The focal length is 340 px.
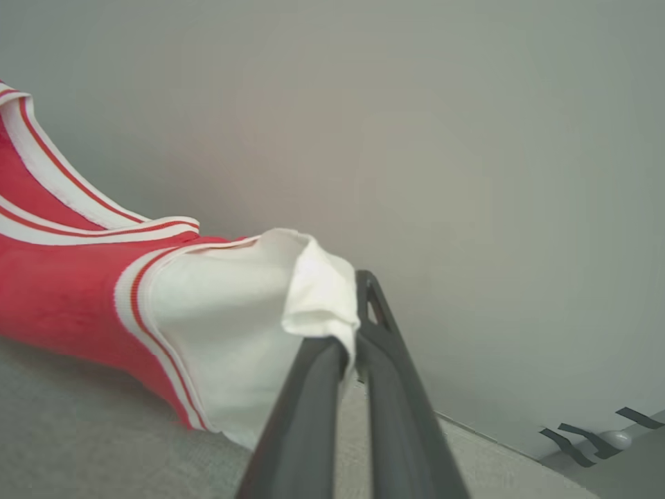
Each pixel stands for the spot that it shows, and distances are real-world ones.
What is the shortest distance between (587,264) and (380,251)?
224 mm

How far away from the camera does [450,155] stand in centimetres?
32.8

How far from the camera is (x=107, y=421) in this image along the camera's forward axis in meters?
0.220

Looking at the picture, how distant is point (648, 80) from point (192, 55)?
0.409m

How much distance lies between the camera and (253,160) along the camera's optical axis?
15.97 inches

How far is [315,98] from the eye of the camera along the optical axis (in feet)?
1.110

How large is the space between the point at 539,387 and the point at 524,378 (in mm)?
29

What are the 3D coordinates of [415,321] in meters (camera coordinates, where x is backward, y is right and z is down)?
(-0.478, 0.117, 0.103)

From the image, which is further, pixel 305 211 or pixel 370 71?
pixel 305 211

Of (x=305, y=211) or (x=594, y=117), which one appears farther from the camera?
(x=305, y=211)

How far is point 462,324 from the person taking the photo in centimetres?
45.4

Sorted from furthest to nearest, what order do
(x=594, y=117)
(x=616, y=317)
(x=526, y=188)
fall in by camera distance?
(x=616, y=317)
(x=526, y=188)
(x=594, y=117)

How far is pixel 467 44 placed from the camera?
0.270m

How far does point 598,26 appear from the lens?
0.235m

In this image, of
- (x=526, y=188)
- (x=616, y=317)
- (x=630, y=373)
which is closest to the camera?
(x=526, y=188)

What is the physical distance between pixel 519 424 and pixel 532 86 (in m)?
0.518

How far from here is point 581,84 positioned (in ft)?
0.851

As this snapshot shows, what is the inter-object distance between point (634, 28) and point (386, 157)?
0.213m

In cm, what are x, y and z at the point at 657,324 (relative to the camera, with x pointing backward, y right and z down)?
(-36.1, 36.5, 8.4)

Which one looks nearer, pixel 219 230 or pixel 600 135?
pixel 600 135

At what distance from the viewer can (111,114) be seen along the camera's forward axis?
0.435 meters

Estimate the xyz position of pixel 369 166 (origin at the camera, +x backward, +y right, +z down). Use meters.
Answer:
(-0.362, 0.040, -0.089)

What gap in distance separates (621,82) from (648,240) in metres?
0.159
